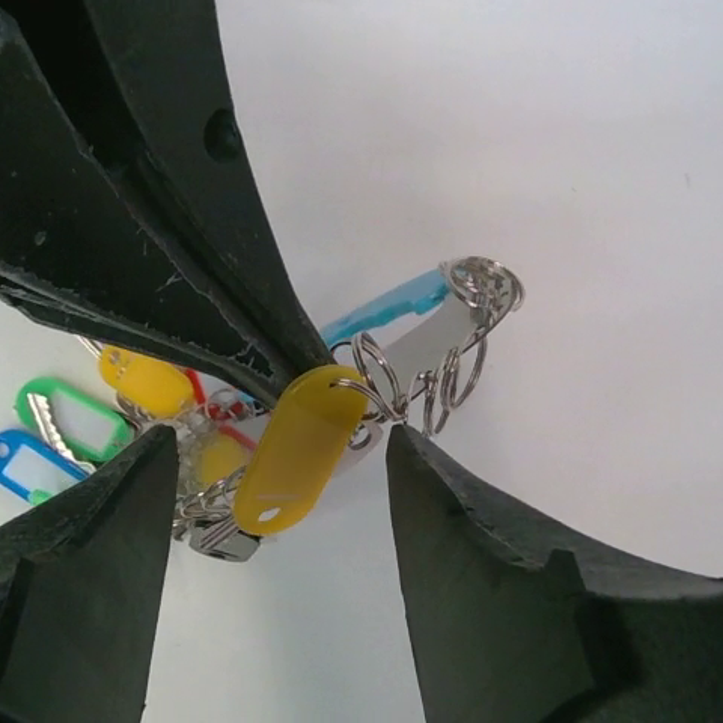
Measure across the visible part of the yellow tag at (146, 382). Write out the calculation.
Physical size ≈ 4.5 cm
Opposite edges: (100, 359), (192, 405)
Apparent size = √((192 − 100)² + (405 − 359)²) = 103 px
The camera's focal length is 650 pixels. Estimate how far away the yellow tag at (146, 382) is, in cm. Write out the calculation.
Distance = focal length × physical size / apparent size = 650 × 4.5 / 103 = 28.4 cm
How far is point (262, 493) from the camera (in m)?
0.15
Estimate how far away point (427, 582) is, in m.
0.11
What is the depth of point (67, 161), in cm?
7.9
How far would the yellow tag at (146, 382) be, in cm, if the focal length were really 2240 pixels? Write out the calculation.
Distance = focal length × physical size / apparent size = 2240 × 4.5 / 103 = 97.9 cm
